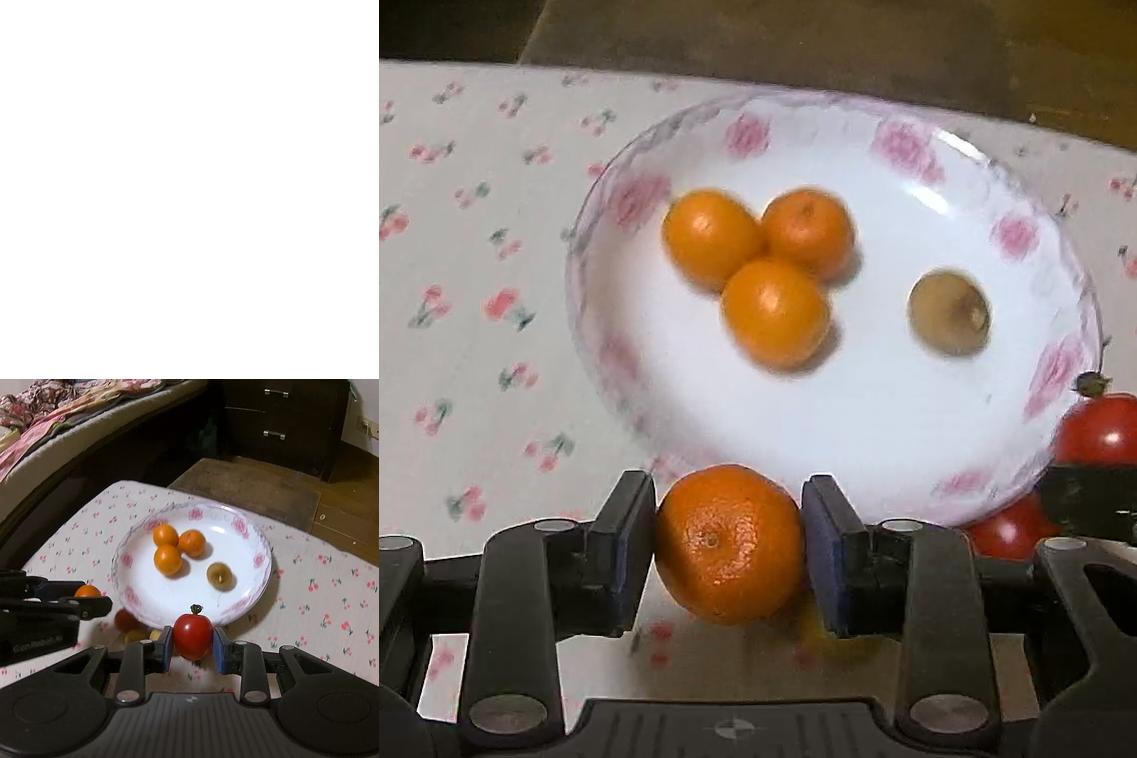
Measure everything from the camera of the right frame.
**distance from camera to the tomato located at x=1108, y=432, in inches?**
It's roughly 6.8 inches from the lens.

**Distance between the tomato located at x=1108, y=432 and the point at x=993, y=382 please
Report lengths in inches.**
~3.4 inches

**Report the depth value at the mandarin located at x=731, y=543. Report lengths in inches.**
It's 5.6 inches away.

